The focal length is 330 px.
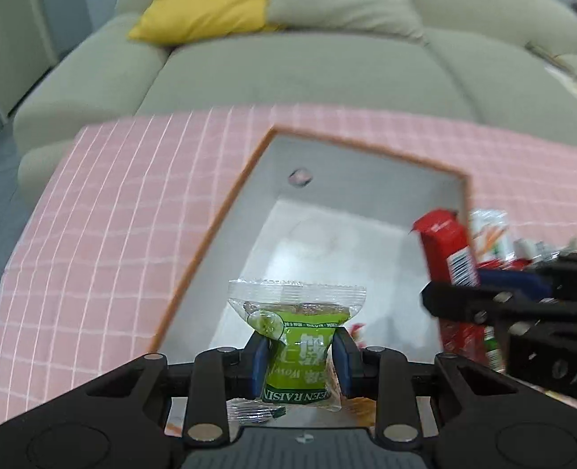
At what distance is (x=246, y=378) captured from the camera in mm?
98

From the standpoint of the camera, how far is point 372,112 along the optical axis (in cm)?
54.1

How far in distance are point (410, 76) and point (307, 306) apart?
0.671 meters

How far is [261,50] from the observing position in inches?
27.20

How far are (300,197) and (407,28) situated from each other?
2.313 feet

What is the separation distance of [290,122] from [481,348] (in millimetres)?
467

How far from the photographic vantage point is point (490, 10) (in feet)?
2.807

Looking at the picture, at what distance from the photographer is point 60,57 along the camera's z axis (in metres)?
1.898

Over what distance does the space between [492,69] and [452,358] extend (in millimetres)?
936

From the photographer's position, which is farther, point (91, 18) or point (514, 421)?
point (91, 18)

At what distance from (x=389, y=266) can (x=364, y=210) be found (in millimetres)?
73

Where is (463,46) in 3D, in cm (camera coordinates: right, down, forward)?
(51.4, -58.1, 78.6)

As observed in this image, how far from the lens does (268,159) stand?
0.348m

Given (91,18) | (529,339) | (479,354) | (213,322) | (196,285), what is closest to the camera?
(529,339)

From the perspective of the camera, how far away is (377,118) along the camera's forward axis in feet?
1.743

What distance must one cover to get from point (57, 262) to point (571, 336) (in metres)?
0.503

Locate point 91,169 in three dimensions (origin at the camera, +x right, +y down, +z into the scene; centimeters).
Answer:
(-32.9, -11.4, 47.9)

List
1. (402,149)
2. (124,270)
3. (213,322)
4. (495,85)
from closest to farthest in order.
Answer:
(213,322) < (124,270) < (402,149) < (495,85)

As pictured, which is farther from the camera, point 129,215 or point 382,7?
point 382,7

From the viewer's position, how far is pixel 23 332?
1.032ft

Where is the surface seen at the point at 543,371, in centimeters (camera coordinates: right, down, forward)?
(7.9, 4.1, 7.4)

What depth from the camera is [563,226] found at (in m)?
0.397

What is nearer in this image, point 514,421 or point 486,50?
point 514,421
